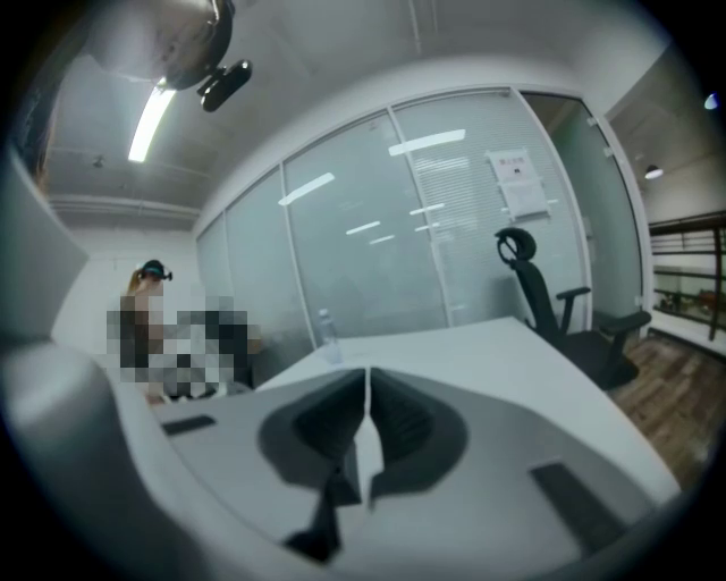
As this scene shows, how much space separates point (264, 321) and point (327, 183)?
56.92 inches

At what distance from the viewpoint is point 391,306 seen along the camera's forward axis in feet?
3.735

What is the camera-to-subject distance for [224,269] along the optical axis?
1783 mm

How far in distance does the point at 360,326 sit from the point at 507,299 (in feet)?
3.336

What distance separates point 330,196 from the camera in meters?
1.209

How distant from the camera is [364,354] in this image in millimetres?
710

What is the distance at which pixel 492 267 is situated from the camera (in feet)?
2.968

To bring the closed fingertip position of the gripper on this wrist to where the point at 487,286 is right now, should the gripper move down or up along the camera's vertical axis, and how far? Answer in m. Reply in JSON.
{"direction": "up", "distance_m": 0.053}

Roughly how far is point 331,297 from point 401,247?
0.635 meters

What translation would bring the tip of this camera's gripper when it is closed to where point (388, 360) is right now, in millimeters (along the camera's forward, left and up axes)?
(508, -86, -228)

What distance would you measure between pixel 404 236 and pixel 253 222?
60.70 inches

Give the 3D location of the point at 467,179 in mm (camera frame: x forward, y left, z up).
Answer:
(889, -640, 683)

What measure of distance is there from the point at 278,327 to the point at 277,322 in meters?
0.046

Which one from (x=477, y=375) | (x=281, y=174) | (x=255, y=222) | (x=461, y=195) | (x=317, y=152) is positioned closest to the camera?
(x=477, y=375)

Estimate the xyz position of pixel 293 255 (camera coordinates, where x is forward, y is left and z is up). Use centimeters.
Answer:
(136.5, 63.3, 26.1)

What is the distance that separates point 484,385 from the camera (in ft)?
1.099

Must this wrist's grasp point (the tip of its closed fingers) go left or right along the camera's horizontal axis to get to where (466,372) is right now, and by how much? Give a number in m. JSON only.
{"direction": "right", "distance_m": 0.286}

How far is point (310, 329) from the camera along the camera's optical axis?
138.4 cm

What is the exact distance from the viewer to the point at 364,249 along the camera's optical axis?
45.79 inches

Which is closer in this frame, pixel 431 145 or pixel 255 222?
pixel 431 145

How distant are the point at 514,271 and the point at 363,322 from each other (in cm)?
106.7

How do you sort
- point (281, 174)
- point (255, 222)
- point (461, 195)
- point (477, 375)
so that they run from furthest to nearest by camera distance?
1. point (255, 222)
2. point (281, 174)
3. point (461, 195)
4. point (477, 375)

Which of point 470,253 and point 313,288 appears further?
point 313,288

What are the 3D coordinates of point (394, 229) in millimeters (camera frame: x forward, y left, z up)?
(1081, -175, 375)

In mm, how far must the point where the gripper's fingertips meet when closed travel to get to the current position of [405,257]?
1032

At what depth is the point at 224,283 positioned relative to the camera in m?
1.807

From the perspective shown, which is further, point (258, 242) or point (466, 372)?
point (258, 242)
